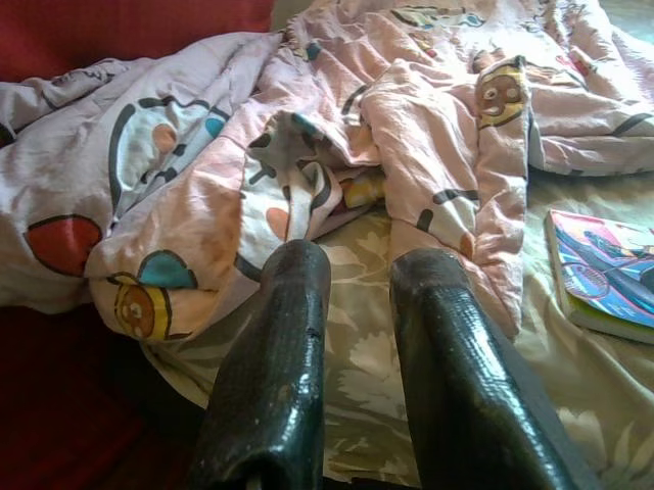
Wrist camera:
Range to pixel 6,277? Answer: Maybe 14.4 inches.
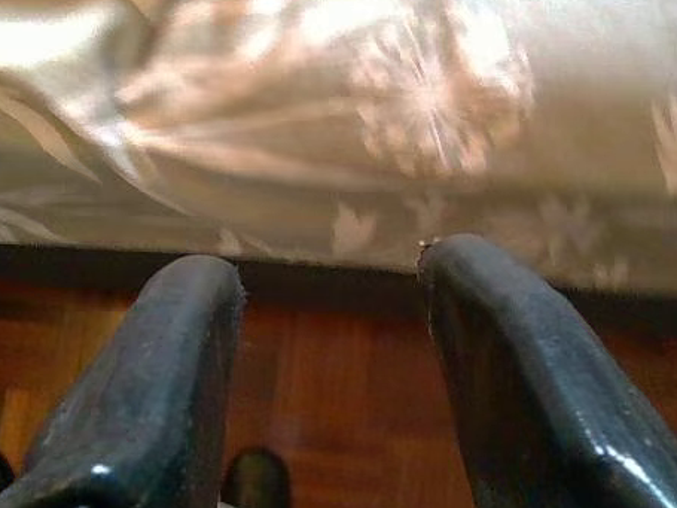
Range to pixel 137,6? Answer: Maybe 12.0 inches.
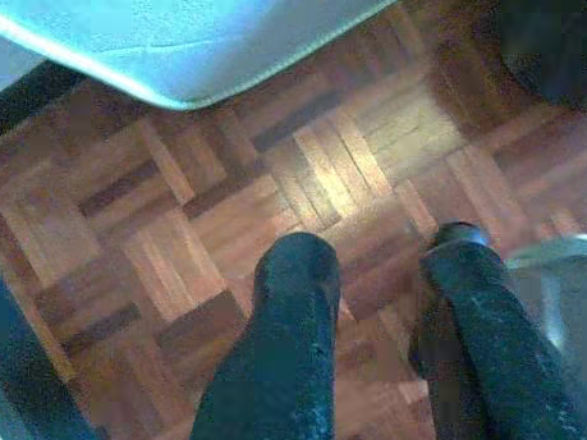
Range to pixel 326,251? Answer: Maybe 4.0 inches.
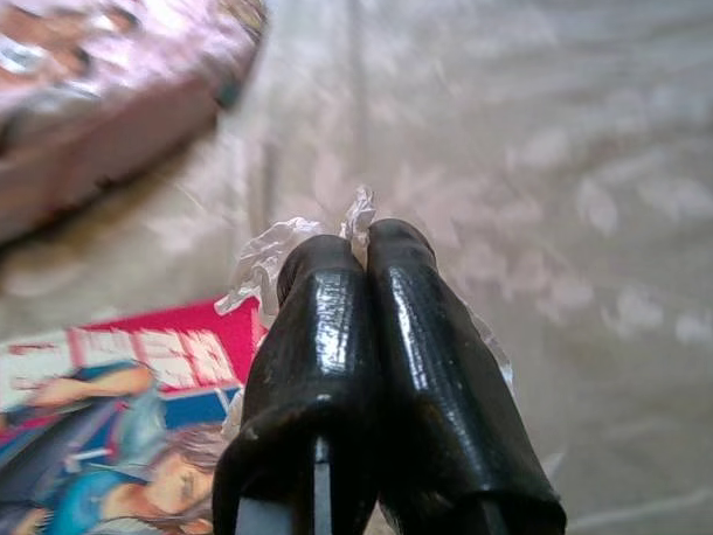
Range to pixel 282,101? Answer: Maybe 13.5 inches.
